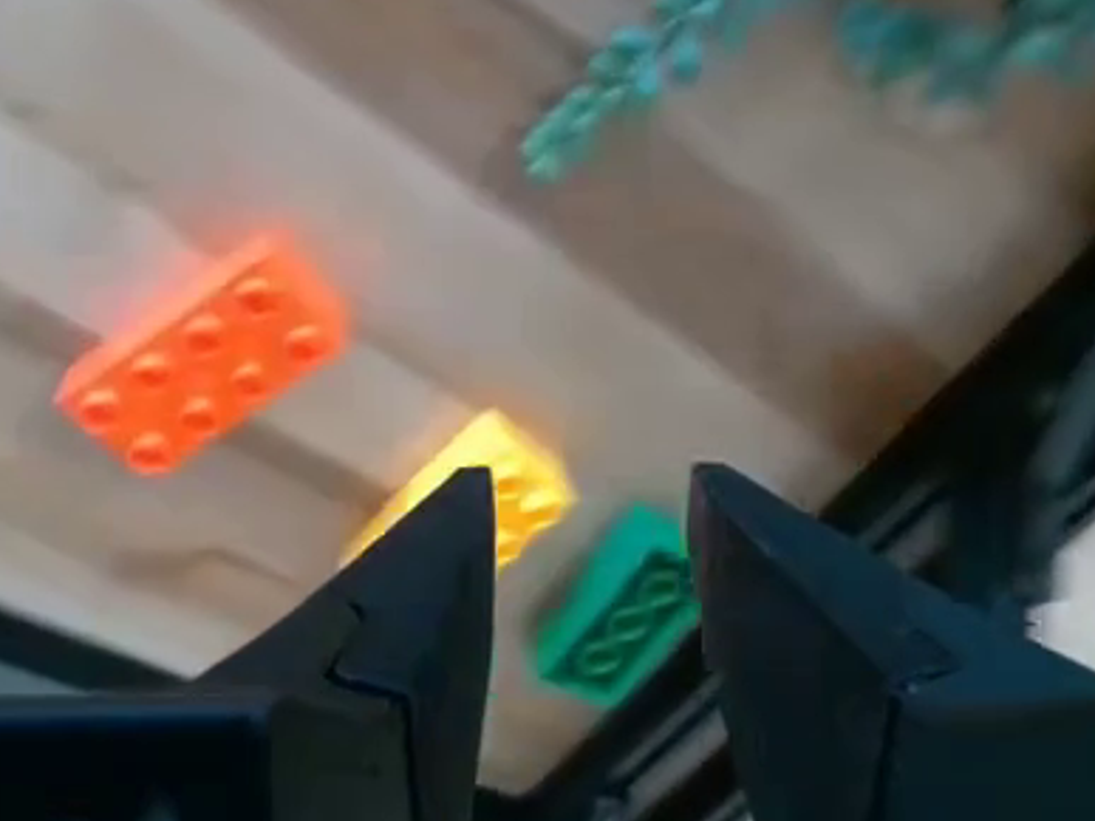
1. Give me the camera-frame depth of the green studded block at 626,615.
11.4 inches
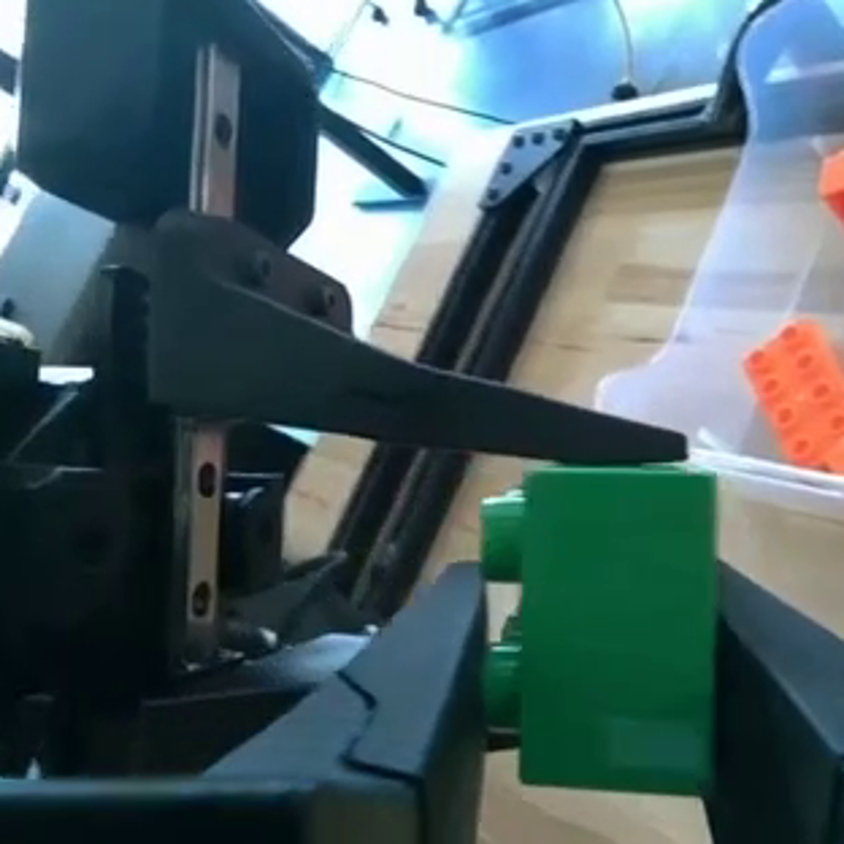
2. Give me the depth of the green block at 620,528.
3.4 inches
